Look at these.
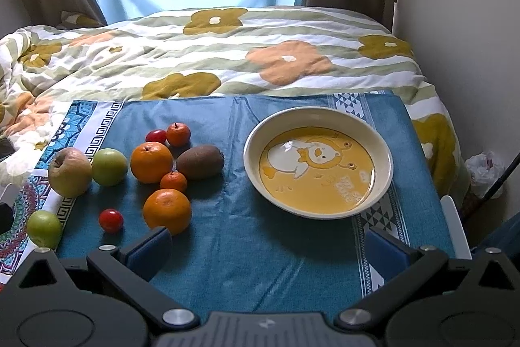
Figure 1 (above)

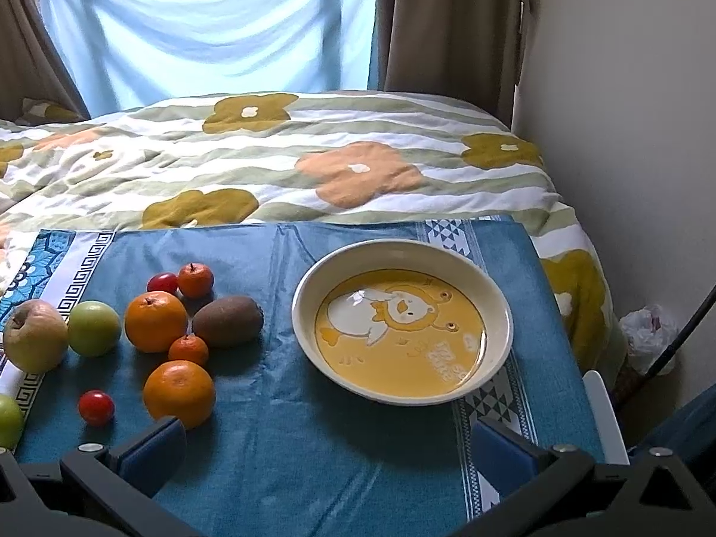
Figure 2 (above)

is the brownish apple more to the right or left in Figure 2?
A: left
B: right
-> A: left
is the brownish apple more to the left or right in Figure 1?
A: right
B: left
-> B: left
